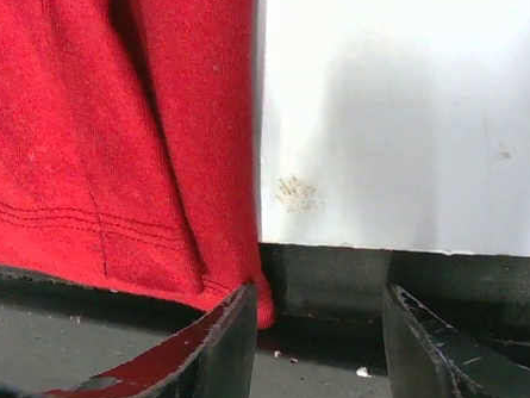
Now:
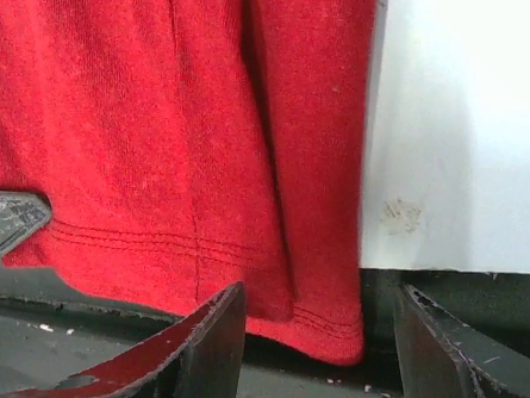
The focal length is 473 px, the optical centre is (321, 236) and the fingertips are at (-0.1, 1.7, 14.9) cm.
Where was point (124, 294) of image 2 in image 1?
[33, 265]
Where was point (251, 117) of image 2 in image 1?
[134, 90]
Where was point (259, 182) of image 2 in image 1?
[151, 159]
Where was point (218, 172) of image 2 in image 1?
[108, 145]
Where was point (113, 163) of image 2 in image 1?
out of view
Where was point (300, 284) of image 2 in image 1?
[204, 257]
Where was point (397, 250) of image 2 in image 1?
[295, 226]
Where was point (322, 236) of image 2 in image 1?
[220, 212]
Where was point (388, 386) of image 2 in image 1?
[297, 351]
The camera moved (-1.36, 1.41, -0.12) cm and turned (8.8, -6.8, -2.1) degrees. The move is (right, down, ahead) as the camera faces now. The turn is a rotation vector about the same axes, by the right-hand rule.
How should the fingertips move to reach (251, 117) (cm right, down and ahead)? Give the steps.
Same point in image 1: (134, 90)
Lens distortion: small
Corrected for the turn = (134, 90) rotated by (-8.8, 6.8, 2.1) degrees = (205, 165)
Disparity in y = 165 - 117 = 48 px
Pixels from centre = 165 - 236 = -71 px
Depth = (focal length × move down - pixels from centre × move ahead) / disparity = (473 × 1.41 - (-71) × (-0.12)) / 48 = (666.93 - 8.52) / 48 = 658.41 / 48 = 13.7 cm
Right of the camera = (x - centre x) × depth / focal length = (251 - 321) × 13.7 / 473 = -2.0 cm
Down from the camera = (y - centre y) × depth / focal length = (117 - 236) × 13.7 / 473 = -3.4 cm
Offset = (right, down, depth) - fingertips = (-2.0, -3.4, 13.7) - (-0.1, 1.7, 14.9) = (-1.9, -5.1, -1.2) cm
If I closed now, would that point be between the fingertips? no
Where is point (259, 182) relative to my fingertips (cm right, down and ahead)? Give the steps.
Same point in image 1: (151, 159)
Lens distortion: small
Corrected for the turn = (151, 159) rotated by (-8.8, 6.8, 2.1) degrees = (215, 229)
Disparity in y = 229 - 182 = 47 px
Pixels from centre = 229 - 236 = -7 px
Depth = (focal length × move down - pixels from centre × move ahead) / disparity = (473 × 1.41 - (-7) × (-0.12)) / 47 = (666.93 - 0.84) / 47 = 666.09 / 47 = 14.2 cm
Right of the camera = (x - centre x) × depth / focal length = (259 - 321) × 14.2 / 473 = -1.9 cm
Down from the camera = (y - centre y) × depth / focal length = (182 - 236) × 14.2 / 473 = -1.6 cm
Offset = (right, down, depth) - fingertips = (-1.9, -1.6, 14.2) - (-0.1, 1.7, 14.9) = (-1.8, -3.3, -0.7) cm
If I closed now, would that point be between the fingertips? no
